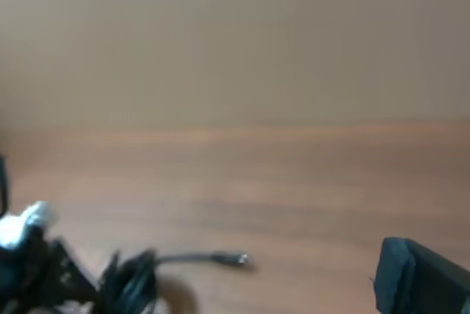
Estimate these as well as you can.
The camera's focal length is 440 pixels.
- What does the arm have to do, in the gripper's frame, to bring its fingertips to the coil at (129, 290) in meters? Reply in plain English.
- The hand-frame displacement from the fingertips to the coil at (129, 290) is 0.049 m to the left, 0.284 m down and 0.243 m forward.
